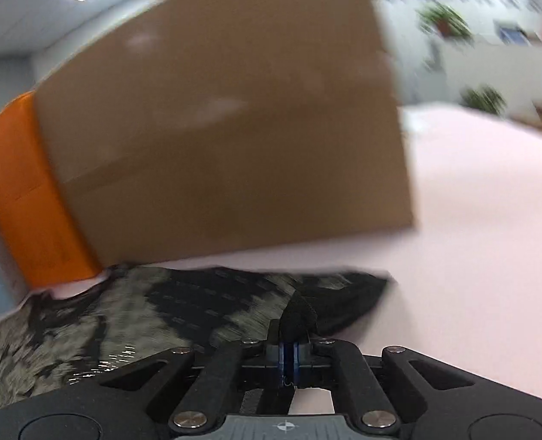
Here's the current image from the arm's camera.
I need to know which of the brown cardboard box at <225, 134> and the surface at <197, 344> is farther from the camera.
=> The brown cardboard box at <225, 134>.
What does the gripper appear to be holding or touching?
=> The gripper appears to be pinching a dark part of the patterned fabric.
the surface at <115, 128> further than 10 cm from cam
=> Yes.
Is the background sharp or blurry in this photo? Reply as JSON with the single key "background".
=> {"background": "blurry"}
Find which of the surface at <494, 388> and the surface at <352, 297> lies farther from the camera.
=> The surface at <352, 297>.
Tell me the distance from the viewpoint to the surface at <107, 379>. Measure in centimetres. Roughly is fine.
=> 7 cm.
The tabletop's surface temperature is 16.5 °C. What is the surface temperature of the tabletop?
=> The tabletop's surface temperature is 16.5 °C.
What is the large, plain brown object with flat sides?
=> It is a cardboard box.
